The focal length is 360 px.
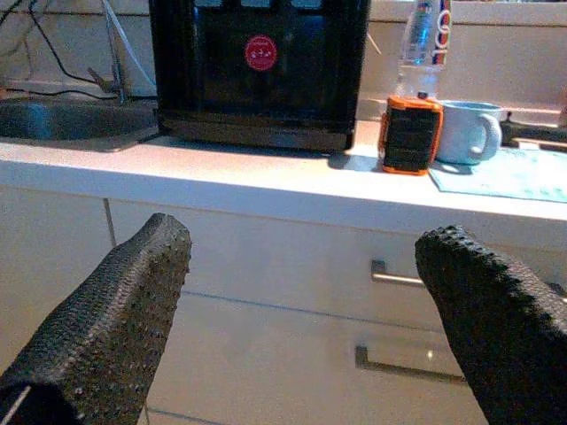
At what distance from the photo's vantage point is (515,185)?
1.307 feet

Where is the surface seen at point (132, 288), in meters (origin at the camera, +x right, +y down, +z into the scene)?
(-0.029, 0.015, 0.068)

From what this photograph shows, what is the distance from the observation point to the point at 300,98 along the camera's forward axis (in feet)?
1.66

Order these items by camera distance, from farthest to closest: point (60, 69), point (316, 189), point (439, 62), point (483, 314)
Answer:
point (60, 69) > point (439, 62) > point (316, 189) > point (483, 314)

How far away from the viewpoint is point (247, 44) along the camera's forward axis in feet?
1.62

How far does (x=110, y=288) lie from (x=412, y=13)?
2.409ft

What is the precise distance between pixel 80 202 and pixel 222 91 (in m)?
0.25

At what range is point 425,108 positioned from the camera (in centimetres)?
40.3

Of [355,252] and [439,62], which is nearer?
[355,252]

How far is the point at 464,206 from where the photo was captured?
1.144 feet

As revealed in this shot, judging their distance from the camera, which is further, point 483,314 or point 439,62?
point 439,62

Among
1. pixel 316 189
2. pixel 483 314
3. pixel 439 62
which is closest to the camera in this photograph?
pixel 483 314

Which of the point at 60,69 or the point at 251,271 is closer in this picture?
the point at 251,271

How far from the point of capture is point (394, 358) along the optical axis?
433 millimetres

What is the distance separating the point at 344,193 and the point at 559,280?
23.4 cm

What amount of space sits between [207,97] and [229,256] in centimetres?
25.0

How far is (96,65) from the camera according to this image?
86.0 cm

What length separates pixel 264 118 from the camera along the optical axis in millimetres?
477

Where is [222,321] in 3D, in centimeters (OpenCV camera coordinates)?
(-8.0, 15.0, 46.7)

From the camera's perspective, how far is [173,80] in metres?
0.51

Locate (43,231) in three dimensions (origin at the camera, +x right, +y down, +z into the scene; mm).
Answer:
(-314, 32, 465)

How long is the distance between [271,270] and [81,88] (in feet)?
2.58

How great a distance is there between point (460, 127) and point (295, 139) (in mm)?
209
